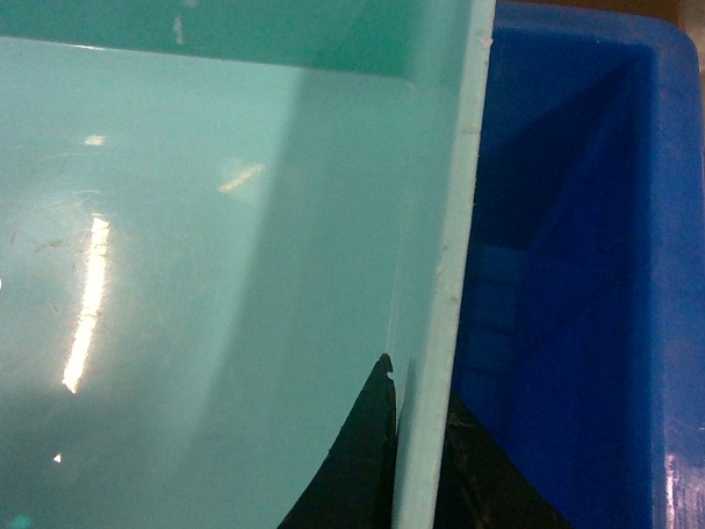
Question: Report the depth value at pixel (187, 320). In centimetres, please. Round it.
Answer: Approx. 17 cm

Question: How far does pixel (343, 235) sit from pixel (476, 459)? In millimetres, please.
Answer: Approx. 112 mm

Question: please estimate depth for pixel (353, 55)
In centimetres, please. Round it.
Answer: Approx. 18 cm

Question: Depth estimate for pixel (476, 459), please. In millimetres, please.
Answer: Approx. 69 mm

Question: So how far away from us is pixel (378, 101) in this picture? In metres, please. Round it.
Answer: Approx. 0.18 m

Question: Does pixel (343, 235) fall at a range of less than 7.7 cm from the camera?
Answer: No

